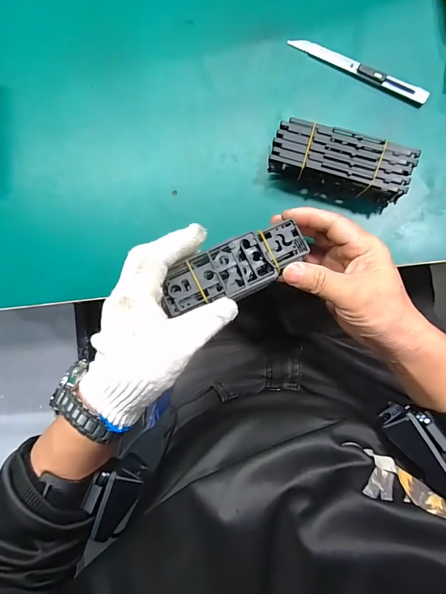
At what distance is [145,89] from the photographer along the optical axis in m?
0.377

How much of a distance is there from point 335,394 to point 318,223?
215 millimetres

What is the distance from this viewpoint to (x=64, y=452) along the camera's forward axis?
26.3cm

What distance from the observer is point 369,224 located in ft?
1.105

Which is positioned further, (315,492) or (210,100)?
(210,100)

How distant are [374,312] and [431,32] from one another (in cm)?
29.8

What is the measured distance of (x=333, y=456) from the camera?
0.275 m

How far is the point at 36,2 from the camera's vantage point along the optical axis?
0.398 meters

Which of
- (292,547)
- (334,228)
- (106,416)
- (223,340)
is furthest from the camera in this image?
(223,340)

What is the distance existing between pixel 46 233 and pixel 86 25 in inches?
10.02

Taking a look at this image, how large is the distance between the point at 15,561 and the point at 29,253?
365mm

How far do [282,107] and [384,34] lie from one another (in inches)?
4.87

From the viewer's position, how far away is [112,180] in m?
0.379

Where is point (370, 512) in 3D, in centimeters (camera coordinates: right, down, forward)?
(9.7, 14.1, 21.8)

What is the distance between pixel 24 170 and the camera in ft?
1.297

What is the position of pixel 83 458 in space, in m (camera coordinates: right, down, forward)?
(-0.112, 0.130, 0.267)

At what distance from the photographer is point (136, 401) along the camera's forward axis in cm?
25.7

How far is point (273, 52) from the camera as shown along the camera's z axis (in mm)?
351

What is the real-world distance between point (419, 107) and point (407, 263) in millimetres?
156

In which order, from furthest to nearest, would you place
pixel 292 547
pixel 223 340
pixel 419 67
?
pixel 223 340, pixel 419 67, pixel 292 547

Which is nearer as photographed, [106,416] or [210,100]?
[106,416]

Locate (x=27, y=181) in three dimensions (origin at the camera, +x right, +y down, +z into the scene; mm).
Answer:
(-238, -142, 397)

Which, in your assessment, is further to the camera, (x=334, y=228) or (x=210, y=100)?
(x=210, y=100)
